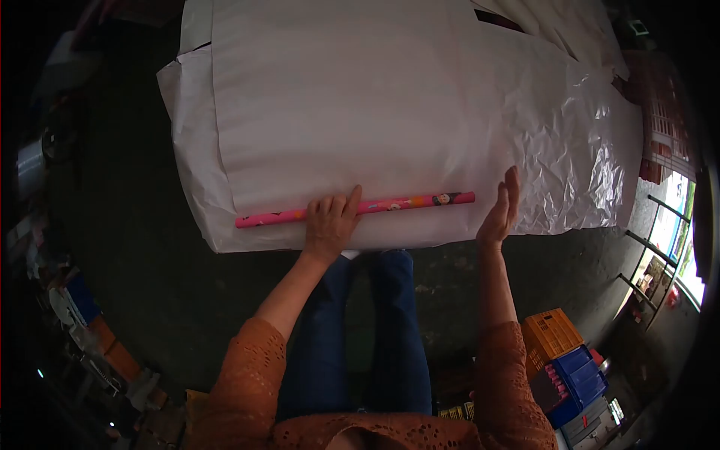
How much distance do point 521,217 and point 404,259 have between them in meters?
0.503

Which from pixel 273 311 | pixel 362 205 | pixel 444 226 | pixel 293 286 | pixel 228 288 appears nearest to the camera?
pixel 273 311

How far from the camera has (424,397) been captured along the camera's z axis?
431mm

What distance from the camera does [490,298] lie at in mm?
318

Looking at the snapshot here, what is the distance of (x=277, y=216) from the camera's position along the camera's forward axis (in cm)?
41.3

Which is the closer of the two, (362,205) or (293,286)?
(293,286)

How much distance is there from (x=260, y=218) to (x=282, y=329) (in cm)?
21.0

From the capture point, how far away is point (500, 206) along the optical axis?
12.79 inches

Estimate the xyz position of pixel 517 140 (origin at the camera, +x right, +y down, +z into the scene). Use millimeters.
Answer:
(316, -171, 358)

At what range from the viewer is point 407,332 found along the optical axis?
0.573m

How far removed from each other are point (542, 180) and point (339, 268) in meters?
0.679

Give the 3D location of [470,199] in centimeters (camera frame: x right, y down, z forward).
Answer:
(20.4, -4.9, 38.8)

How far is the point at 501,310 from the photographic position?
30.2 cm

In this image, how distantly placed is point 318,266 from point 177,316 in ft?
5.322

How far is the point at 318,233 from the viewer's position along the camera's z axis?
1.265 feet

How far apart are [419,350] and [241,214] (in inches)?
21.21

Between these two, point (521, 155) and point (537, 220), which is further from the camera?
point (537, 220)

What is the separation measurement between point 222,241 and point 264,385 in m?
0.334

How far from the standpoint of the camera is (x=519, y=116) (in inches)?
13.39

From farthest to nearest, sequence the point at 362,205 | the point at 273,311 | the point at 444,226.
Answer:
the point at 444,226
the point at 362,205
the point at 273,311

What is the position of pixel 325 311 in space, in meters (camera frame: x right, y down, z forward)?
(-0.095, 0.236, 0.599)

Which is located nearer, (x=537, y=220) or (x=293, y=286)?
(x=293, y=286)

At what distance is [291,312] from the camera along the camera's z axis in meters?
0.340
